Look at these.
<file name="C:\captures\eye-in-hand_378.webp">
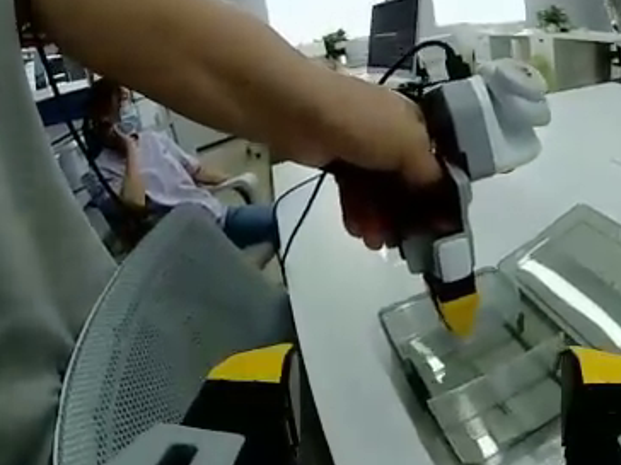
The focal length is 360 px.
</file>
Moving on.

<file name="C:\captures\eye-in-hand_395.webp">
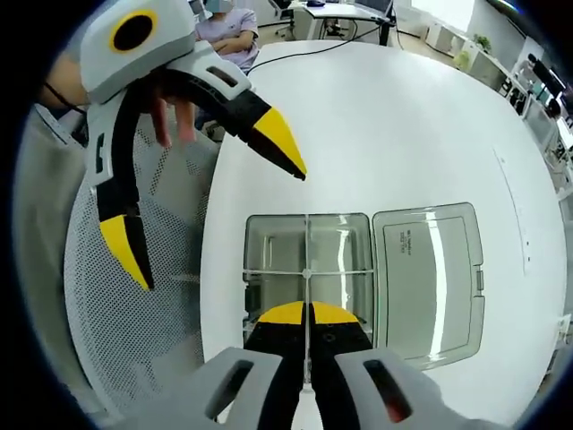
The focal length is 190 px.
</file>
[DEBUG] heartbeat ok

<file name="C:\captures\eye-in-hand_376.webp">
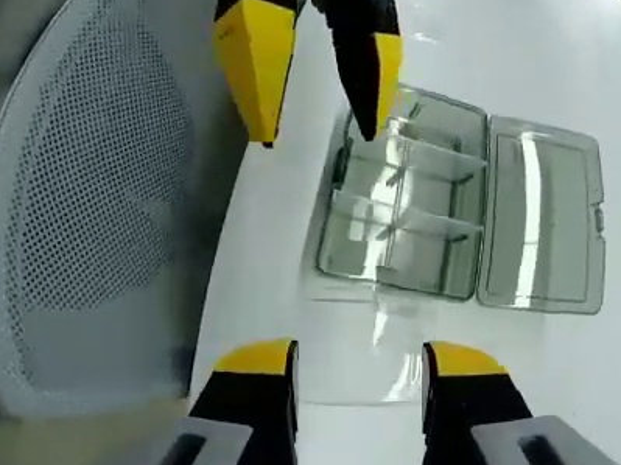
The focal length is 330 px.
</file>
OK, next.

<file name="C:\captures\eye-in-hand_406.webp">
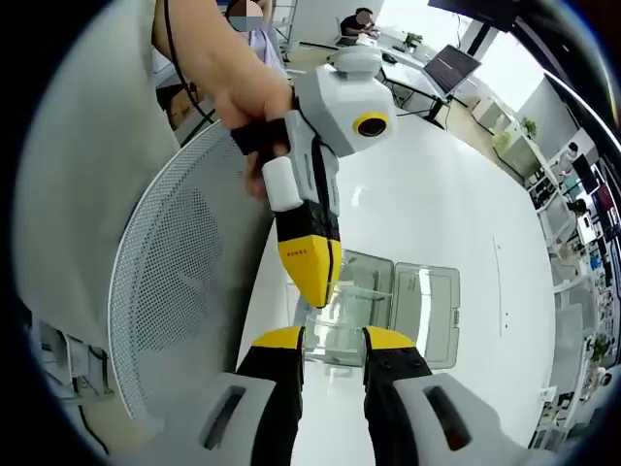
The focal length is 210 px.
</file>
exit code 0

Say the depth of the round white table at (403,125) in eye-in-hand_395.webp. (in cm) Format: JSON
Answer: {"estimate_cm": 26.4}
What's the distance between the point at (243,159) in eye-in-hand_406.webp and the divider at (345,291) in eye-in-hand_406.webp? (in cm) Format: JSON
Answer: {"estimate_cm": 25.5}
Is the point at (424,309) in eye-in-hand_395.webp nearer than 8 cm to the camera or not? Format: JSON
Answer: {"estimate": false}
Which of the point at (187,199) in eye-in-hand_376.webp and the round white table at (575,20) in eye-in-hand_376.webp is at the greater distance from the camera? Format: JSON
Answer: {"estimate": "round white table at (575,20) in eye-in-hand_376.webp"}
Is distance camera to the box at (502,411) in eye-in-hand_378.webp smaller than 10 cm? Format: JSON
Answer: {"estimate": false}
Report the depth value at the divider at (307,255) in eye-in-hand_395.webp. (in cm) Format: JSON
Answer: {"estimate_cm": 20.4}
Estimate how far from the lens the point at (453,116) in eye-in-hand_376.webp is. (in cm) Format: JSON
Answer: {"estimate_cm": 25.6}
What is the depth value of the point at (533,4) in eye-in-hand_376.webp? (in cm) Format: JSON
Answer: {"estimate_cm": 34.0}
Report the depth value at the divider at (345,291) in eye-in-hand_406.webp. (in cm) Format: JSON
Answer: {"estimate_cm": 31.1}
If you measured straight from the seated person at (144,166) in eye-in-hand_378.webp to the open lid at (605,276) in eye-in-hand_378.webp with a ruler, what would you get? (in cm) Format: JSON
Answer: {"estimate_cm": 130.3}
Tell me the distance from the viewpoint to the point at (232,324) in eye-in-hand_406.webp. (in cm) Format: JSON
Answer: {"estimate_cm": 26.5}
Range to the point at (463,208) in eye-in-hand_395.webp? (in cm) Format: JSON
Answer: {"estimate_cm": 14.2}
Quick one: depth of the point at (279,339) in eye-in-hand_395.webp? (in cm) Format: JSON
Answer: {"estimate_cm": 6.6}
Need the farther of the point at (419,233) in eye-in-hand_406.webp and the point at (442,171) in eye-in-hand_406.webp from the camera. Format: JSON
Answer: {"estimate": "point at (442,171) in eye-in-hand_406.webp"}
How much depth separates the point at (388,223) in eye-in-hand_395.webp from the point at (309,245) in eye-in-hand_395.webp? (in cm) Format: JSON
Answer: {"estimate_cm": 3.9}
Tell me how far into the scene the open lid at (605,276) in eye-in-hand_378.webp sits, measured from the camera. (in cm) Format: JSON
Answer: {"estimate_cm": 22.9}
